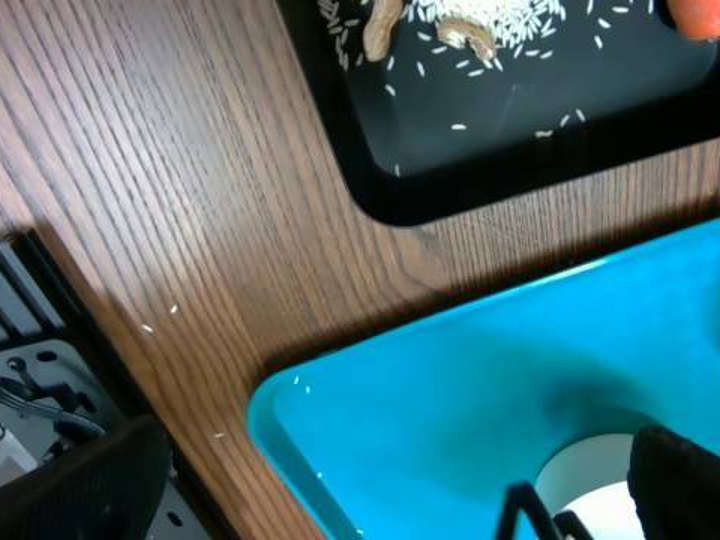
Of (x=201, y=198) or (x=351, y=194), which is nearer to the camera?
(x=351, y=194)

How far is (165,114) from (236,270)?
86mm

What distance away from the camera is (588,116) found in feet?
0.730

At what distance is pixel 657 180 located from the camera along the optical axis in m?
0.240

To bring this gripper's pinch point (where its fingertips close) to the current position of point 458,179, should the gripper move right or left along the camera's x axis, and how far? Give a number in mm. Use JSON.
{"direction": "right", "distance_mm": 41}

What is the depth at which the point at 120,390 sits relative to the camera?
0.296 meters

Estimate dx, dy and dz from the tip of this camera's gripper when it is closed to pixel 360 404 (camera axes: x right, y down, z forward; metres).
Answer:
(-0.006, 0.053, 0.223)

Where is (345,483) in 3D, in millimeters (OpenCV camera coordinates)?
(-10, 156, 356)

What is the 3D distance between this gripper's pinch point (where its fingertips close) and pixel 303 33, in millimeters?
174

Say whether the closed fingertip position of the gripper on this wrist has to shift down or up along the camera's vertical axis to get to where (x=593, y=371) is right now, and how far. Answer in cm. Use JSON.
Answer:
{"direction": "down", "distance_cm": 3.0}

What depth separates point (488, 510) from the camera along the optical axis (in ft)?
1.202

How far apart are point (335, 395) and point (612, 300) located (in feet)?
0.589

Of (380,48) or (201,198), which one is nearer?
(380,48)

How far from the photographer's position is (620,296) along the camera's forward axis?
0.889 ft

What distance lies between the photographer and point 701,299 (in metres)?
0.268

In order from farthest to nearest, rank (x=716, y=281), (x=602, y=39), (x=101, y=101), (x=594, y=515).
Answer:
(x=594, y=515) > (x=716, y=281) > (x=101, y=101) > (x=602, y=39)

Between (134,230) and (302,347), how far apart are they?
0.370ft

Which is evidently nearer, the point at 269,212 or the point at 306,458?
the point at 269,212

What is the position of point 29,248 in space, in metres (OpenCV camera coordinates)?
(-0.170, -0.011, 0.264)

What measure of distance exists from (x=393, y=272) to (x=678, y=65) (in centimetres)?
17.0

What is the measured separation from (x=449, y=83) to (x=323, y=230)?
0.097 meters

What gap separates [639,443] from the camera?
0.292 ft

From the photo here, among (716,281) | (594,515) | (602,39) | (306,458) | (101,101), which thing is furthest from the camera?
(306,458)

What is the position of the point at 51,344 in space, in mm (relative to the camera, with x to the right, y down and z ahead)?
(-165, 40, 275)

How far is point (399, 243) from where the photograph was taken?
0.864 feet

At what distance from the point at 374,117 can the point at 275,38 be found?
0.180 feet

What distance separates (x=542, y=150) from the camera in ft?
0.755
